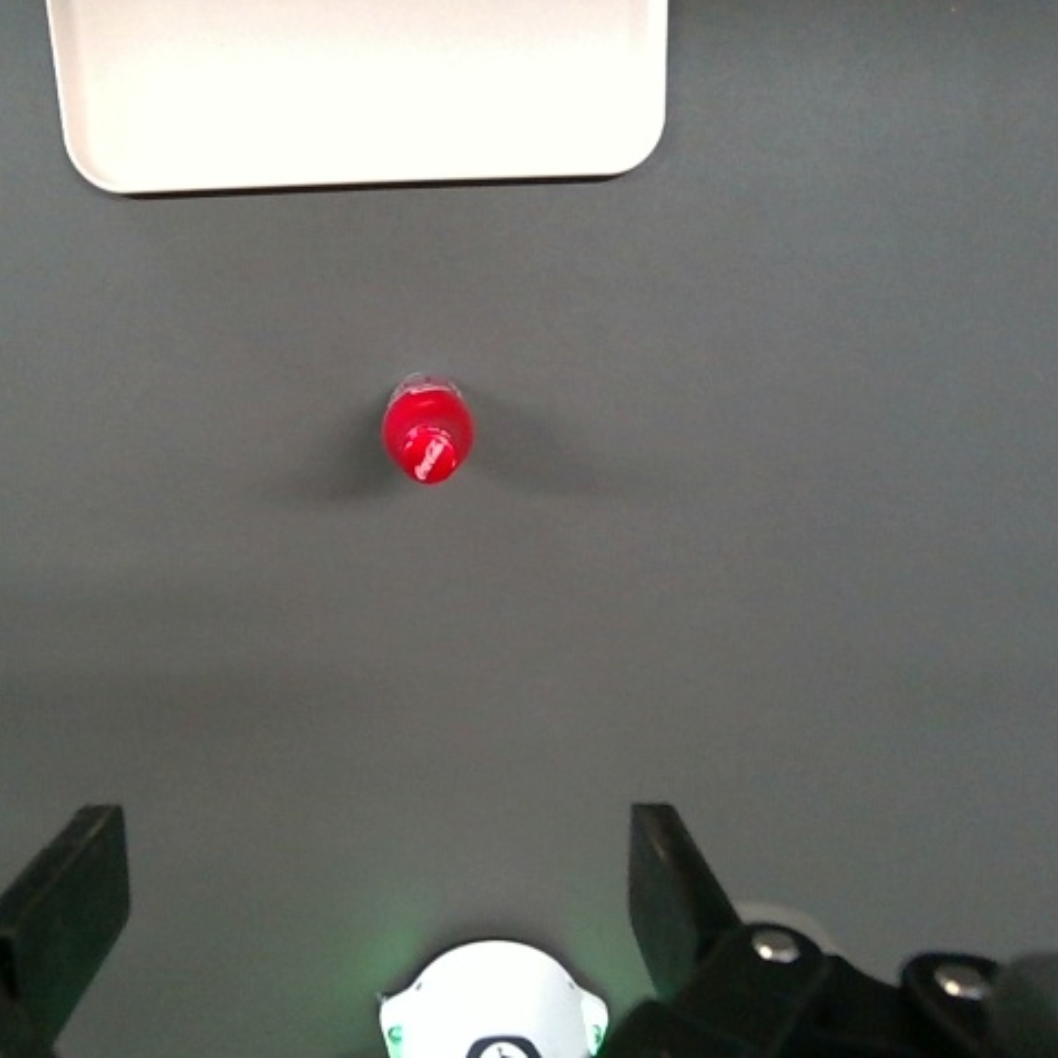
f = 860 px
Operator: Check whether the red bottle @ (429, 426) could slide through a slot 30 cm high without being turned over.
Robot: yes
